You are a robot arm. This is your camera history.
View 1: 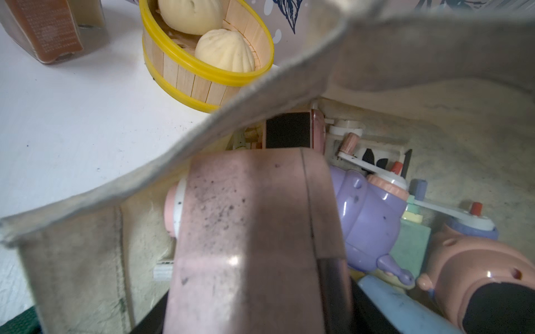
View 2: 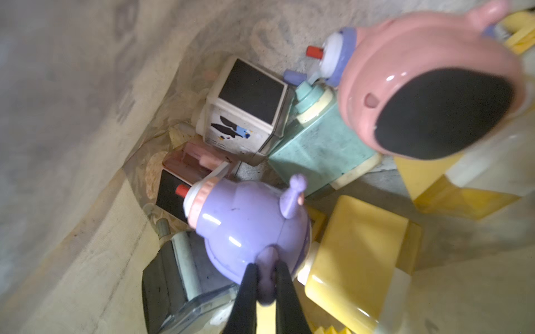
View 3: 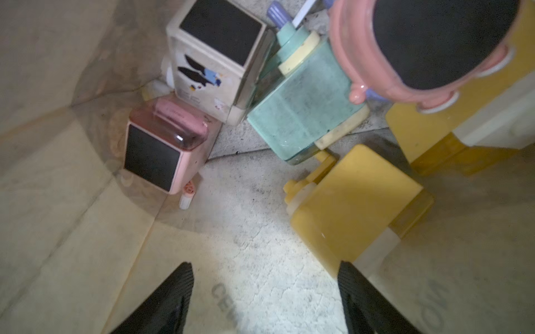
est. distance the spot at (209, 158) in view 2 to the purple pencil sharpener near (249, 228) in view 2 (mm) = 96
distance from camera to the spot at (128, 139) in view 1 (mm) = 199
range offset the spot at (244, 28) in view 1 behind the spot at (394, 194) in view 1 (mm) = 143
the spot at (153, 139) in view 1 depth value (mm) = 211
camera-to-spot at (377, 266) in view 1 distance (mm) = 143
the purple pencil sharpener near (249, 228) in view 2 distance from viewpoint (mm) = 99
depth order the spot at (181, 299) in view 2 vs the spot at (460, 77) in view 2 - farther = spot at (181, 299) in view 2
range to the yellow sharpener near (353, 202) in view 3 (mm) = 132
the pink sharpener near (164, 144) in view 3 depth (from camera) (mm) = 152
